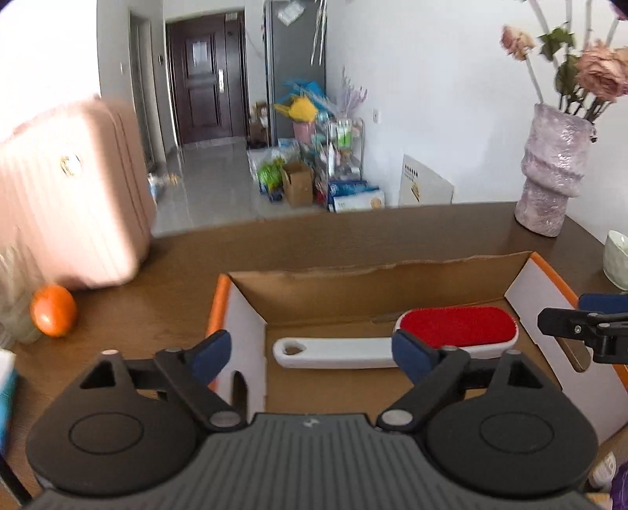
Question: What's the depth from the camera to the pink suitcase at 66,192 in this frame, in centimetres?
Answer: 23.2

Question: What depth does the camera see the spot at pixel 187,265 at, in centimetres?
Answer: 36.4

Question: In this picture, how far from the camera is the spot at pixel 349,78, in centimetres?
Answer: 187.4

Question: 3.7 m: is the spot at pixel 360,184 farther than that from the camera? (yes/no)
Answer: No

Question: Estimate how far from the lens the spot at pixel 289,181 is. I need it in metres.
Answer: 2.108

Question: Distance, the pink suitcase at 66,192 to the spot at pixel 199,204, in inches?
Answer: 90.9

